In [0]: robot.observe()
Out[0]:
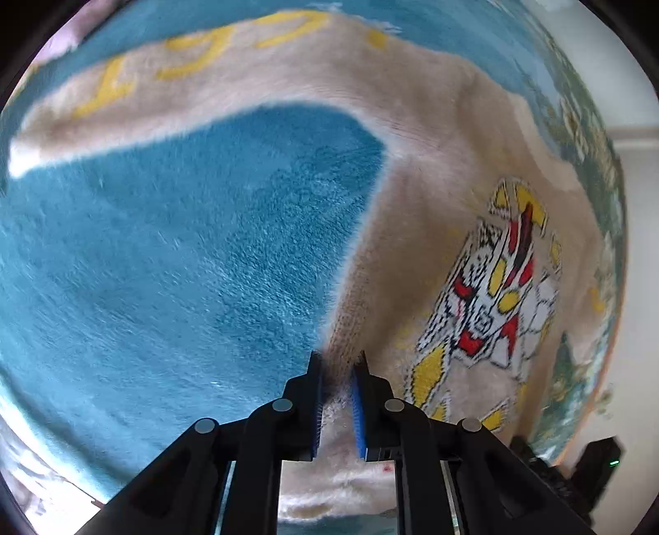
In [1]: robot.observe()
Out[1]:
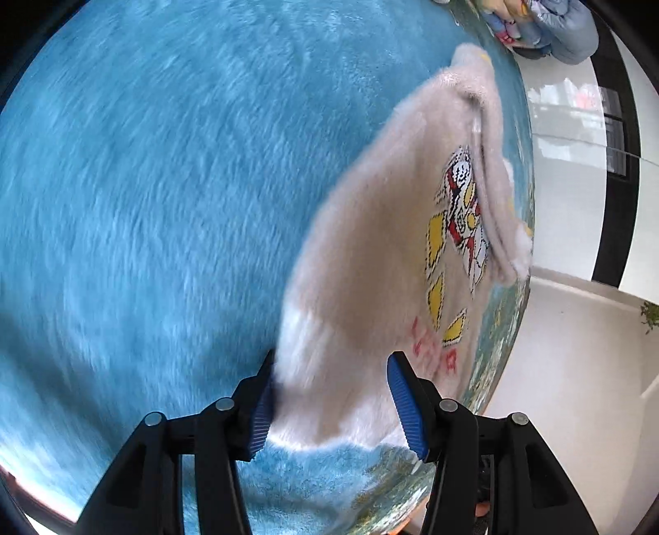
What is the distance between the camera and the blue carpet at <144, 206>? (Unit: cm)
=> 7.3 cm.
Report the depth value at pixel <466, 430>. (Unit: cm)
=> 6.0 cm.
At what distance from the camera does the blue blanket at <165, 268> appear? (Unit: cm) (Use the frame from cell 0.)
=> 11.3 cm.
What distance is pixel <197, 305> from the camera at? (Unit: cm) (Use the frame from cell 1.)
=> 9.8 cm.
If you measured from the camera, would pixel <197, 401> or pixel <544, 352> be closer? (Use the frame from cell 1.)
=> Pixel <197, 401>.
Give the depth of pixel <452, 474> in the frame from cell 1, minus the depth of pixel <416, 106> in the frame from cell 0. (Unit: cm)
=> -9.1 cm.
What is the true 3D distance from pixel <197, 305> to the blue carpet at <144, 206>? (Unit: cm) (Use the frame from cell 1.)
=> 4.7 cm.
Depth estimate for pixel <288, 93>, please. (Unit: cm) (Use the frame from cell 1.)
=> 9.9 cm.
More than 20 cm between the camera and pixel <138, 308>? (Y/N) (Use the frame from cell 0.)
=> N.
